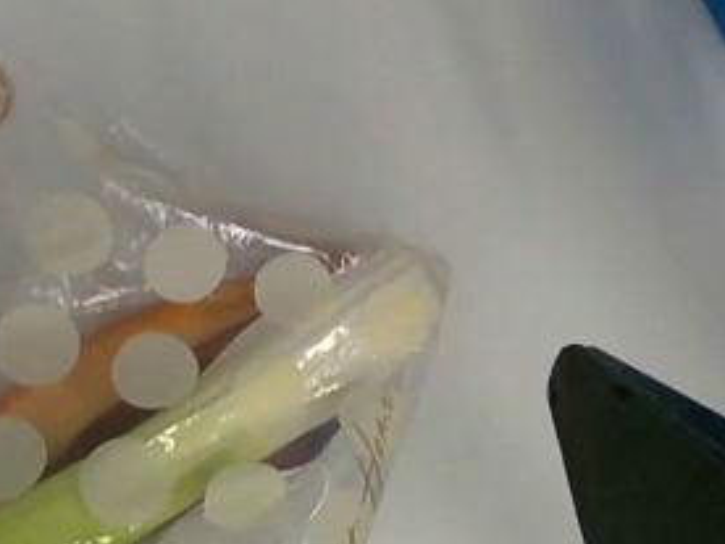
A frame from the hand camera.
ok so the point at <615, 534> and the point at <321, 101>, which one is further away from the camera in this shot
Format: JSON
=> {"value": "point at <321, 101>"}
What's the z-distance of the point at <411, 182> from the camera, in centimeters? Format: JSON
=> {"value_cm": 49.8}
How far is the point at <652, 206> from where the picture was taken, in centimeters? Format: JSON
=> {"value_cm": 56.9}
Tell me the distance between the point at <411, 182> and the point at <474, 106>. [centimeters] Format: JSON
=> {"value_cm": 5.9}
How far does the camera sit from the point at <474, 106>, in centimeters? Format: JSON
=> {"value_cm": 52.5}
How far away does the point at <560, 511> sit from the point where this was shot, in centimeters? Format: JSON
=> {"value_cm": 50.6}
